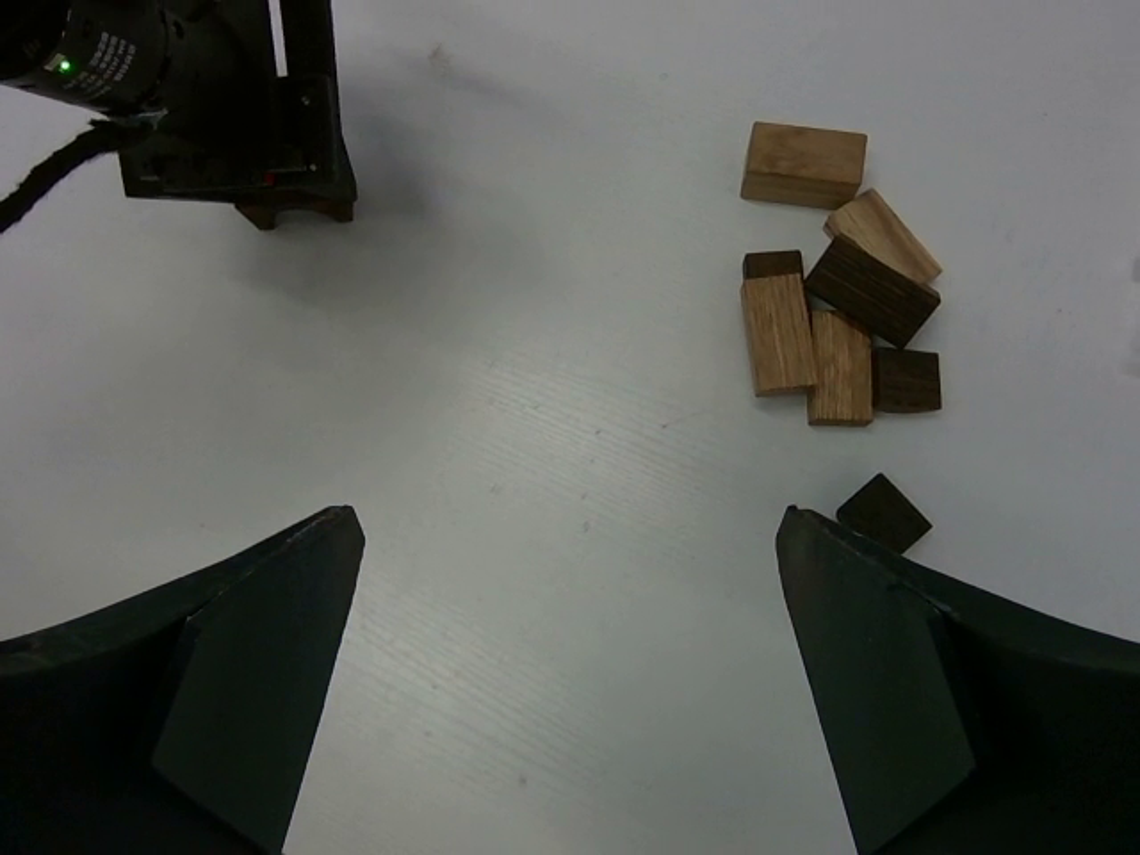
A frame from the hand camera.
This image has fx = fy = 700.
Does the mid-brown wood block at (809, 168) exceed the width that fits between gripper fingers opened to 2 cm? Yes or no?
Answer: Yes.
If you start at the dark block at (877, 512) and move toward the mid-brown wood block at (809, 168) in the picture, do you go down or up?
Answer: Up.
Is the brown wooden block at (848, 276) narrow enough to fit between fingers that open to 5 cm? Yes or no?
Answer: Yes.
Say right or left: which way should the dark block at (877, 512) move to be centred horizontally in this photo?
Answer: Left.
The location of the brown wooden block at (848, 276): how do I move the dark block at (877, 512) there, using the camera's left/right, up/down and forward/back?
Answer: Left by 1.1 cm, then up by 11.6 cm, then forward by 0.8 cm.
Would the mid-brown wood block at (809, 168) have to shift to the right or to the left to be centred horizontally in the shot?
Answer: Left.
